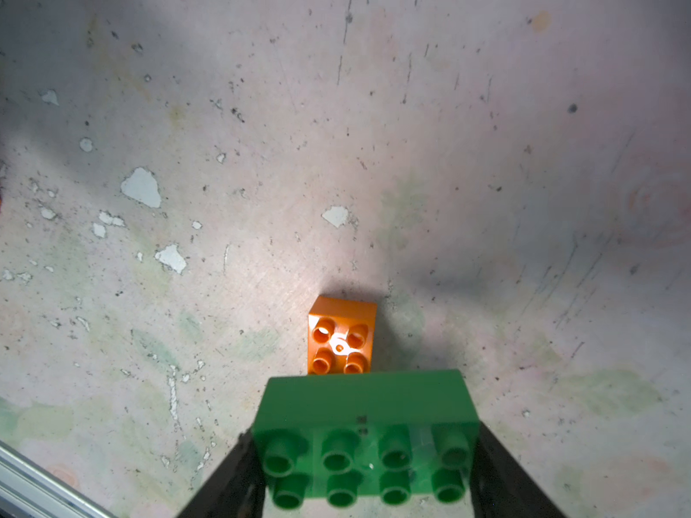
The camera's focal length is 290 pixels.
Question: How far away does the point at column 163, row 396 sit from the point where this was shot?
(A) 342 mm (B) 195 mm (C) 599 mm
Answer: B

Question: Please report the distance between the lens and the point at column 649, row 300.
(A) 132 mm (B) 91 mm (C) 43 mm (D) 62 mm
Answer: A

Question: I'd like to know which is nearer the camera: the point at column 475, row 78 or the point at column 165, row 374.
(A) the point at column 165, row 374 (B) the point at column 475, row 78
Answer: B

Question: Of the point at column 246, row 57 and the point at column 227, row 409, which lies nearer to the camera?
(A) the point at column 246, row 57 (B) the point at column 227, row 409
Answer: A

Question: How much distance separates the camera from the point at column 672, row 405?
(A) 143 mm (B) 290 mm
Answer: A

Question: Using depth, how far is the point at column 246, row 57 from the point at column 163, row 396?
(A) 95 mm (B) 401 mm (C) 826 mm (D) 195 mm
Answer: D

